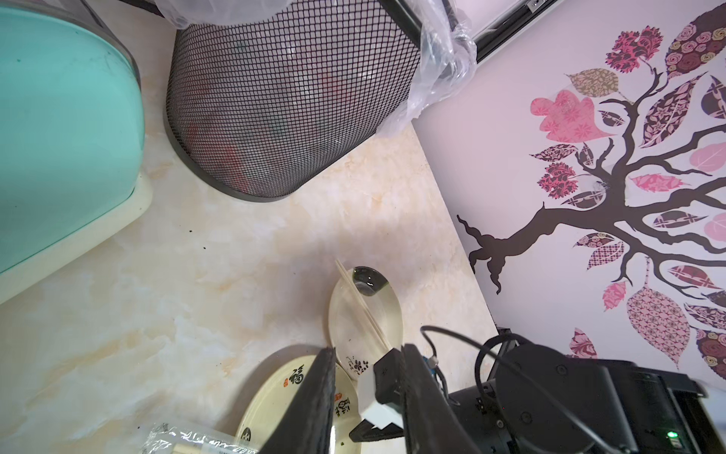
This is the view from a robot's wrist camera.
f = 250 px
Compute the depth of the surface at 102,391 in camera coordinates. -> 189 mm
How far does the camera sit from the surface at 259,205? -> 332 mm
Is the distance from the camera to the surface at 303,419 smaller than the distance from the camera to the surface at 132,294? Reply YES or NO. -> YES
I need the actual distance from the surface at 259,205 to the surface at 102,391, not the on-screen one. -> 206 mm
